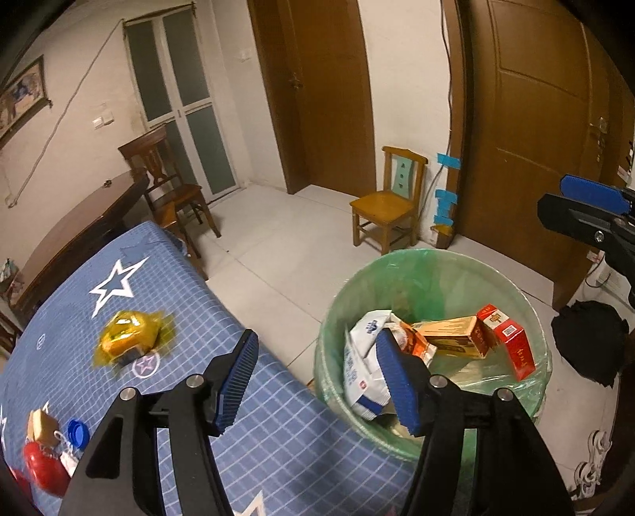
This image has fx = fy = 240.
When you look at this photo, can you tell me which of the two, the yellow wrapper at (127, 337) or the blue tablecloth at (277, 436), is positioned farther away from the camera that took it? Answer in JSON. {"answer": "yellow wrapper"}
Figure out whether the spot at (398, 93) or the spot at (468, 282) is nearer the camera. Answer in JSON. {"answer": "spot at (468, 282)"}
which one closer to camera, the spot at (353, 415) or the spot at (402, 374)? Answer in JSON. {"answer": "spot at (402, 374)"}
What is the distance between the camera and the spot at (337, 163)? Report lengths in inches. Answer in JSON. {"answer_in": 67.0}
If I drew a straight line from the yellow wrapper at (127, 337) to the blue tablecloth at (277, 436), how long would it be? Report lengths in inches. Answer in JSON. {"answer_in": 7.5}
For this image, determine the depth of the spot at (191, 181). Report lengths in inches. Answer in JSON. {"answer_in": 77.3}
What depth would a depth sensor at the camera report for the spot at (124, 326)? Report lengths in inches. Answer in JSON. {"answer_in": 7.9}
